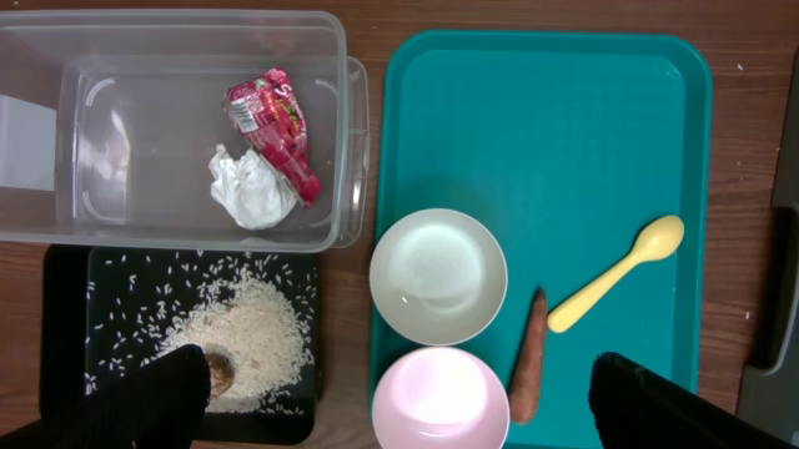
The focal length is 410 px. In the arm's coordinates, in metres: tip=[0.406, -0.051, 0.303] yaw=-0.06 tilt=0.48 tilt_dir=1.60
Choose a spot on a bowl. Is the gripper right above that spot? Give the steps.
Bowl: pixel (440, 268)
Going straight down, the gripper lands at: (413, 267)
Offset right in the image ~ 0.026 m
Offset up in the image ~ -0.001 m
Image right, in the arm's axes = (cos(yaw), sin(yaw)) = (cos(-0.06), sin(-0.06)) = (0.998, -0.060)
Image up, in the arm's axes = (-sin(yaw), cos(yaw)) = (0.060, 0.998)
Move = offset right * image right + offset up * image up = 0.026 * (0.998, -0.060) + (-0.001) * (0.060, 0.998) = (0.026, -0.003) m
Goal = tip + move = (0.406, -0.051) + (0.026, -0.003) = (0.432, -0.054) m
Length of the move = sqrt(0.026**2 + (-0.003)**2) = 0.026 m
Lined up (within 0.02 m)? 0.026 >= 0.02, so no
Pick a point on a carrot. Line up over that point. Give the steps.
Carrot: pixel (526, 387)
Going straight down, the gripper lands at: (413, 267)
Offset right in the image ~ 0.106 m
Offset up in the image ~ -0.108 m
Image right, in the arm's axes = (cos(yaw), sin(yaw)) = (cos(-0.06), sin(-0.06)) = (0.998, -0.060)
Image up, in the arm's axes = (-sin(yaw), cos(yaw)) = (0.060, 0.998)
Move = offset right * image right + offset up * image up = 0.106 * (0.998, -0.060) + (-0.108) * (0.060, 0.998) = (0.099, -0.114) m
Goal = tip + move = (0.406, -0.051) + (0.099, -0.114) = (0.505, -0.165) m
Length of the move = sqrt(0.099**2 + (-0.114)**2) = 0.151 m
Lined up before the move (within 0.02 m)? 0.151 >= 0.02, so no
